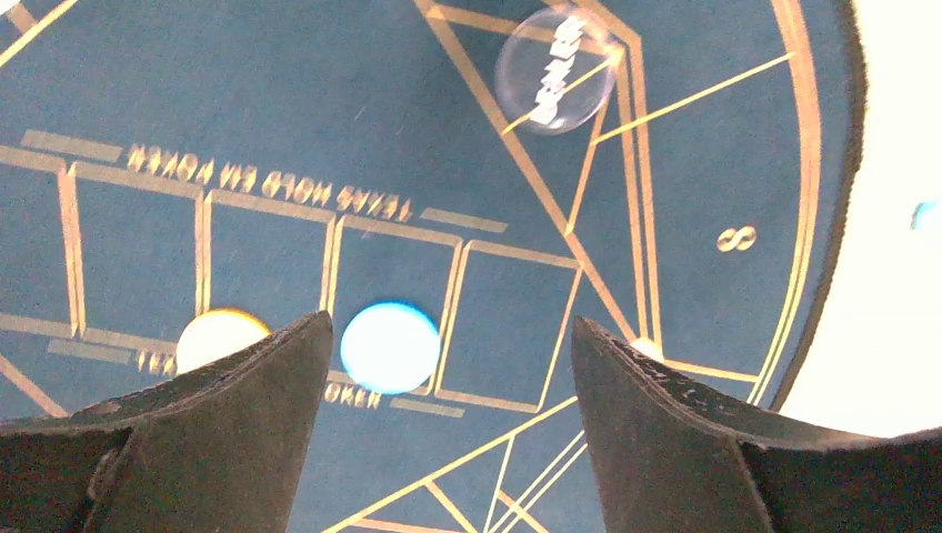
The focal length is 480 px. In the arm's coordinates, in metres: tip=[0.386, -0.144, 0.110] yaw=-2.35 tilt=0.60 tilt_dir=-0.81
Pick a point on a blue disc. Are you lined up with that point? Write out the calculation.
Blue disc: pixel (390, 344)
Spot straight below the gripper: (454, 250)
Gap right in the picture ≈ -0.034 m
Gap up in the picture ≈ -0.053 m
Picture right, in the arm's axes = (cos(yaw), sin(yaw)) = (cos(-2.35), sin(-2.35)) = (-0.703, -0.711)
Picture up, in the arm's axes = (-sin(yaw), cos(yaw)) = (0.711, -0.703)
Move = gap right × picture right + gap up × picture up = -0.034 × (-0.703, -0.711) + (-0.053) × (0.711, -0.703) = (-0.014, 0.061) m
Target = tip + move = (0.386, -0.144) + (-0.014, 0.061) = (0.372, -0.083) m
Length of the move = √((-0.014)² + 0.061²) = 0.063 m
Lined up (within 0.02 m)? 0.063 ≥ 0.02, so no
